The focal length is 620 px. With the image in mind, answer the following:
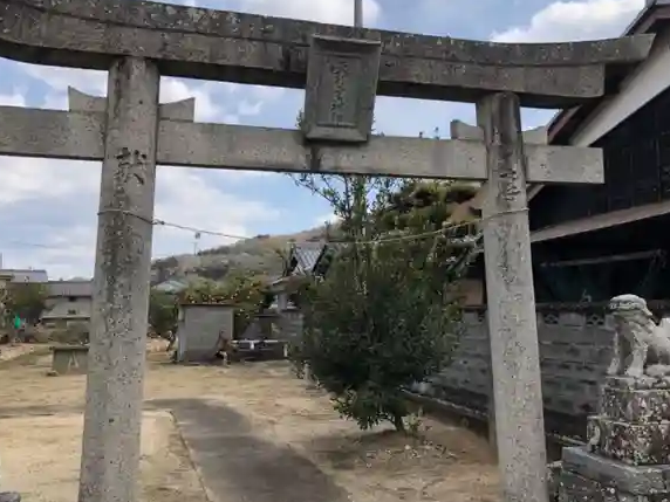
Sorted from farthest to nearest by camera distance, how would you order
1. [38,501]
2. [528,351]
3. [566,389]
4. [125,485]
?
1. [566,389]
2. [38,501]
3. [528,351]
4. [125,485]

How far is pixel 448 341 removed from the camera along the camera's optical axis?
901cm

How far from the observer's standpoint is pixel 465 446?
9.15 metres

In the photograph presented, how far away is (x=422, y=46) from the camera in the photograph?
5359 mm

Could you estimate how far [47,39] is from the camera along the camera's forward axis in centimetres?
445

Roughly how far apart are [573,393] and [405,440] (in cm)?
253

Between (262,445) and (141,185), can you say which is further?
(262,445)

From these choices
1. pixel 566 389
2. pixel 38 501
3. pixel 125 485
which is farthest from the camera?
pixel 566 389

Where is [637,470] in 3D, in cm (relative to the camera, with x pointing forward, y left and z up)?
(463, -226, -165)

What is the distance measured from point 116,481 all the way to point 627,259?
8043 millimetres

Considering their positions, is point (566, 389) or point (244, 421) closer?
point (566, 389)

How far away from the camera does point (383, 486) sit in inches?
283

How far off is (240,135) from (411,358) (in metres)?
4.65

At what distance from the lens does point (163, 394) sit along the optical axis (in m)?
15.3

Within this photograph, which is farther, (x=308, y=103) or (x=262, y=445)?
(x=262, y=445)

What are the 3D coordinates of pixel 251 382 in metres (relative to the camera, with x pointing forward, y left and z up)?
(17.90, 2.45, -3.83)

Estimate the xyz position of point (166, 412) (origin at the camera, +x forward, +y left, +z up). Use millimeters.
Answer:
(12560, 3460, -3327)

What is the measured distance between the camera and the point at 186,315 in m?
24.3

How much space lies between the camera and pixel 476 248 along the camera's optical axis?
1154 cm

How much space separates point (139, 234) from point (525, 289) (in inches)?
127

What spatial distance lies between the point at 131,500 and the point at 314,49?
3729mm

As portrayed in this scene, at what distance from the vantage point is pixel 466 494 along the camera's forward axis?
6.78m

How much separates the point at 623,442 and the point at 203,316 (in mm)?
21109
